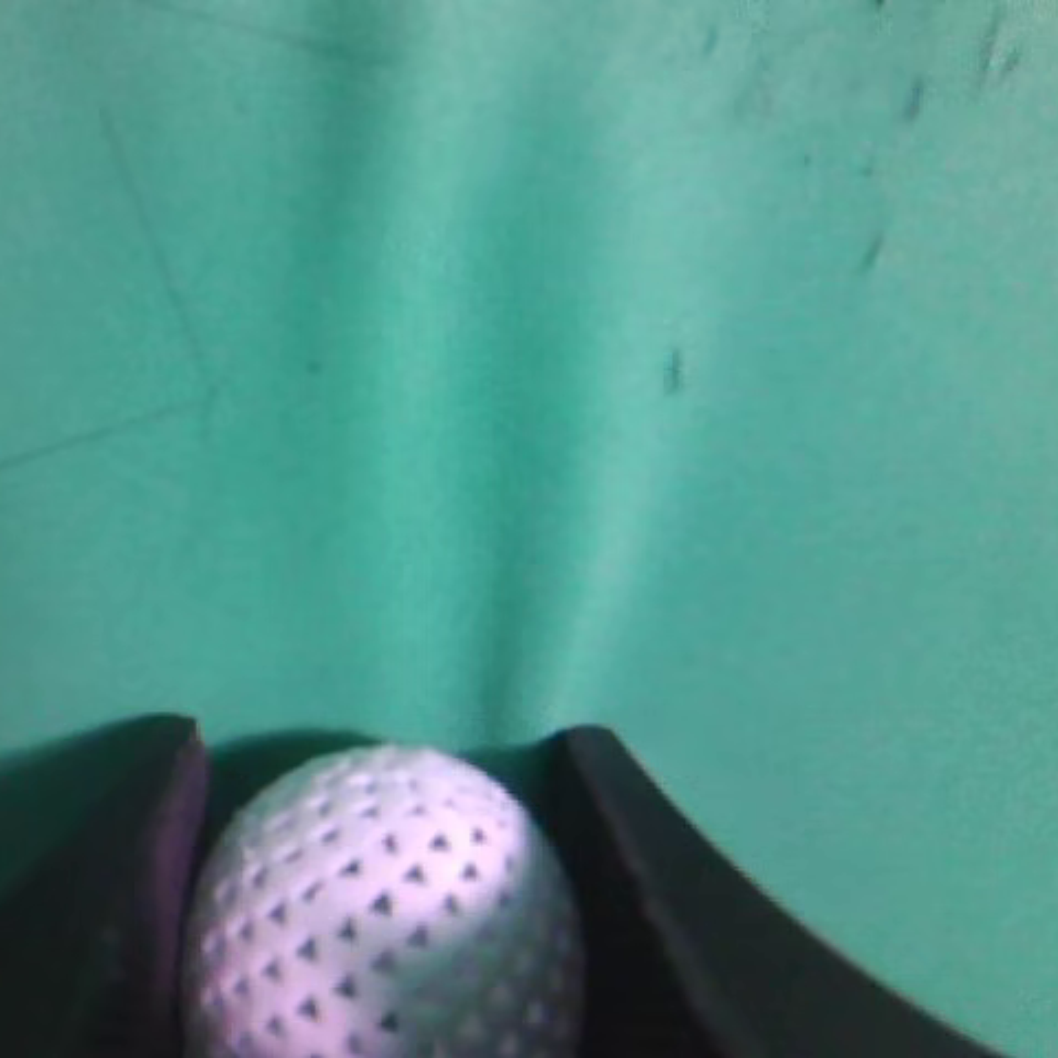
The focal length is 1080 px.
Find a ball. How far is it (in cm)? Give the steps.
Pixel: (384, 909)
Opposite edges: (192, 901), (574, 901)
Size in the image = 574 − 192 = 382 px
True size ≈ 3.5 cm
Depth = focal length × true size ÷ size in the image = 1080 × 3.5 ÷ 382 = 9.9 cm
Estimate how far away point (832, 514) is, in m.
0.119
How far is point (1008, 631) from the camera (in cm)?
12.2
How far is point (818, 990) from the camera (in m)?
0.071
